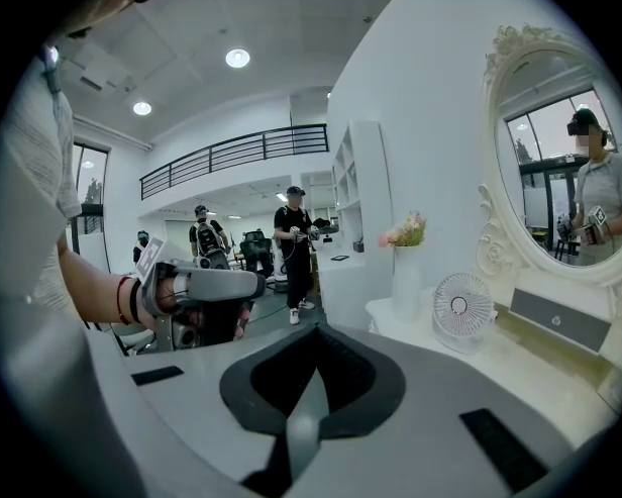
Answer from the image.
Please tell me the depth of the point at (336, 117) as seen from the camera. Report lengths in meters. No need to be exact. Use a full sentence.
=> Relative to the camera, the point at (336, 117) sits at a depth of 2.17 meters.
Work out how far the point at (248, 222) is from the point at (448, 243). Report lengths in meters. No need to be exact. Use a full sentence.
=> Measured point to point, the point at (248, 222) and the point at (448, 243) are 5.11 meters apart.
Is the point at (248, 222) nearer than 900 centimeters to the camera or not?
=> Yes
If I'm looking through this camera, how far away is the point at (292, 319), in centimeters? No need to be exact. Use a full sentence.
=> The distance between the lens and the point at (292, 319) is 171 centimeters.
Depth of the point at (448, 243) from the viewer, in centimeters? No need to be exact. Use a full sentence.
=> From the lens, the point at (448, 243) is about 54 centimeters away.
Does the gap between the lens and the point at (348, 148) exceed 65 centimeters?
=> Yes
